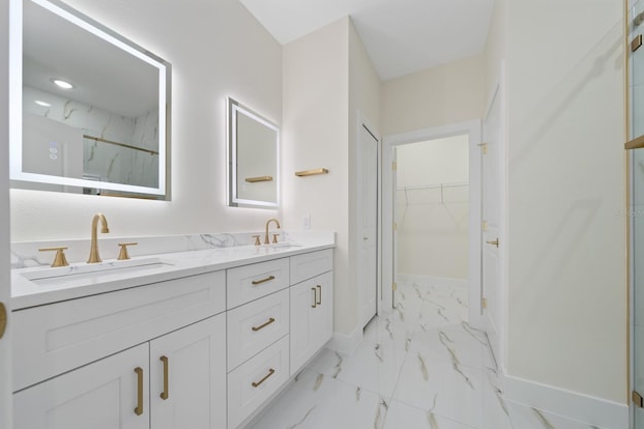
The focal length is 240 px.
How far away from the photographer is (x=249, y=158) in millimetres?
2001

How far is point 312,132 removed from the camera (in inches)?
87.2

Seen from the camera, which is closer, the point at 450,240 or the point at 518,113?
the point at 518,113

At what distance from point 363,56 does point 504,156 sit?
169 centimetres

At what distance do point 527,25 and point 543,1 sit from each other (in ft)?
0.42

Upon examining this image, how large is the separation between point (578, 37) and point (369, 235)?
1.98 metres

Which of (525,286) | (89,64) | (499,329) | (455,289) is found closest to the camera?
(89,64)

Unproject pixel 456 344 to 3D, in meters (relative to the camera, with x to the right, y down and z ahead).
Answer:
(1.19, 1.16, 2.16)

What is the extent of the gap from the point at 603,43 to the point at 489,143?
0.96 meters

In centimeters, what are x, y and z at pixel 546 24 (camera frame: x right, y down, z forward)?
(132, -112, 142)

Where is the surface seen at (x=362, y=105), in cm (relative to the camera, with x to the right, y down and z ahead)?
(40, -108, 239)

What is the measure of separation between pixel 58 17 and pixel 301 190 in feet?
5.45

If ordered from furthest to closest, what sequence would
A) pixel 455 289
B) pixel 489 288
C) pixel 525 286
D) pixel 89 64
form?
pixel 455 289, pixel 489 288, pixel 525 286, pixel 89 64

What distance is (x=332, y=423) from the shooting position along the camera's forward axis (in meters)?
1.30

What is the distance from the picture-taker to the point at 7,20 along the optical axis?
46 centimetres

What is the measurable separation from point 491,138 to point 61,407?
2.92 metres

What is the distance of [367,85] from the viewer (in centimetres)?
252

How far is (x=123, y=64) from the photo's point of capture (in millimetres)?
1277

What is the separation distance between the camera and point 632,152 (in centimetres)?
125

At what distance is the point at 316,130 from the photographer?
2186 mm

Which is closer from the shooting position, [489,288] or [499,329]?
[499,329]

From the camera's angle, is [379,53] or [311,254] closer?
[311,254]

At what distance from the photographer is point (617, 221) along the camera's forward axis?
1.30 meters
